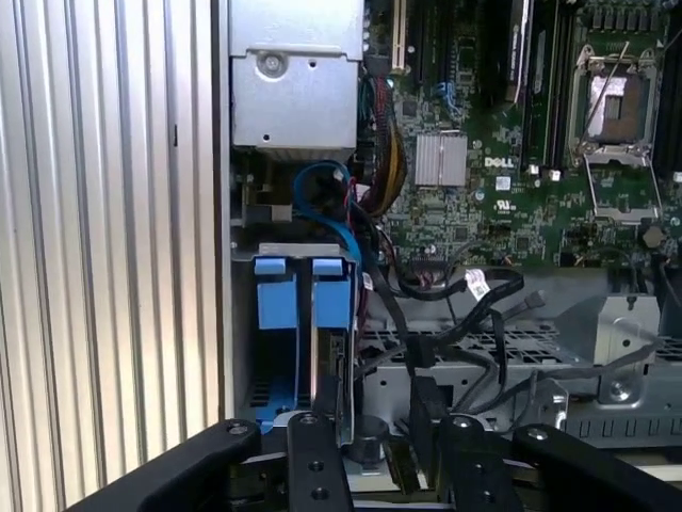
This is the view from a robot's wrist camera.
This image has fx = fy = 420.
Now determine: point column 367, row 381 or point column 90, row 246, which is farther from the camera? point column 90, row 246
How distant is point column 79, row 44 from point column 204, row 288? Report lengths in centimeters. roughly 22.9 centimeters
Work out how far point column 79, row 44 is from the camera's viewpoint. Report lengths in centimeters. roughly 34.8 centimeters
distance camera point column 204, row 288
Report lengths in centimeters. roughly 38.8 centimeters
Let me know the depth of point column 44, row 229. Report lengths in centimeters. roughly 36.7 centimeters
